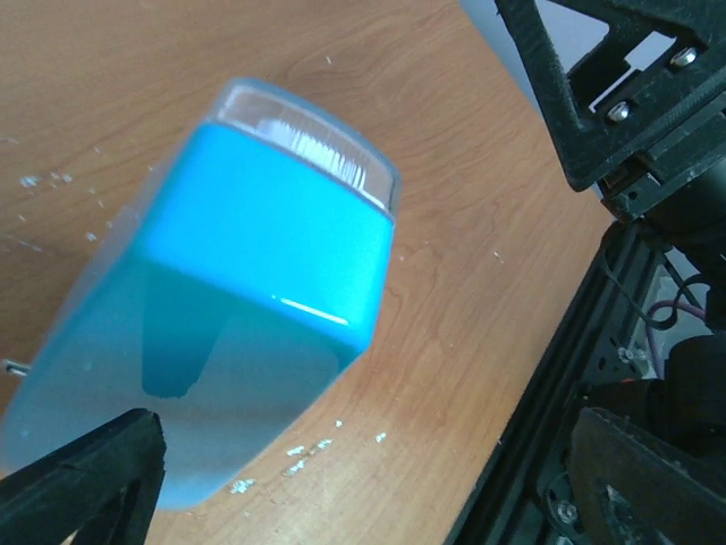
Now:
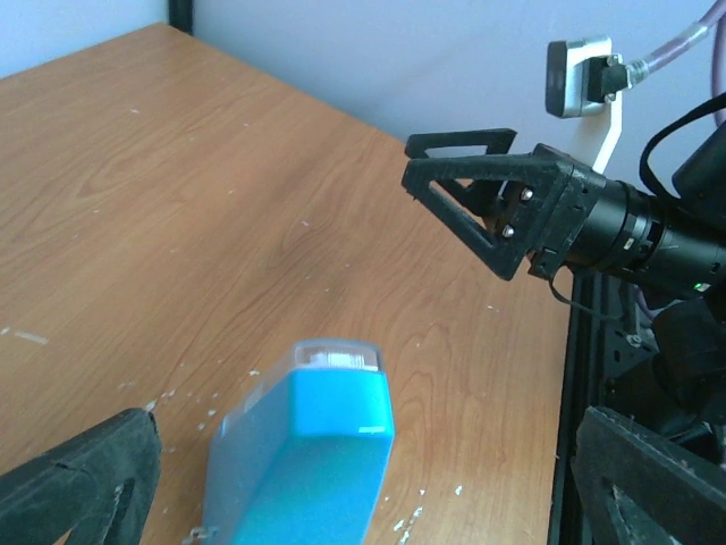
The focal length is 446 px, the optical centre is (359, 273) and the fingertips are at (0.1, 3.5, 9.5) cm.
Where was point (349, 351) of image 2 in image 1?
[343, 148]
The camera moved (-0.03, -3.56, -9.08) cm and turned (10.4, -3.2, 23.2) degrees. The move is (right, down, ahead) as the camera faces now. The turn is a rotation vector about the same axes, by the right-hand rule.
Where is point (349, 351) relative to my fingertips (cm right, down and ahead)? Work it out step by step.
Same point in image 1: (343, 148)
Lens distortion: small
Without the rotation = (343, 148) rotated by (-10.4, 3.2, -23.2) degrees = (337, 241)
Disparity in y = 241 - 351 = -110 px
Pixels from centre = 241 - 273 = -32 px
Depth = (focal length * move down - pixels from centre * move ahead) / disparity = (446 * (-3.56) - (-32) * (-9.08)) / (-110) = (-1587.76 - 290.56) / (-110) = -1878.32 / (-110) = 17.1 cm
Right of the camera = (x - centre x) * depth / focal length = (349 - 359) * 17.1 / 446 = -0.4 cm
Down from the camera = (y - centre y) * depth / focal length = (351 - 273) * 17.1 / 446 = 3.0 cm
From the fingertips = (right, down, depth) - fingertips = (-0.4, 3.0, 17.1) - (0.1, 3.5, 9.5) = (-0.5, -0.5, 7.6) cm
Between the fingers? no
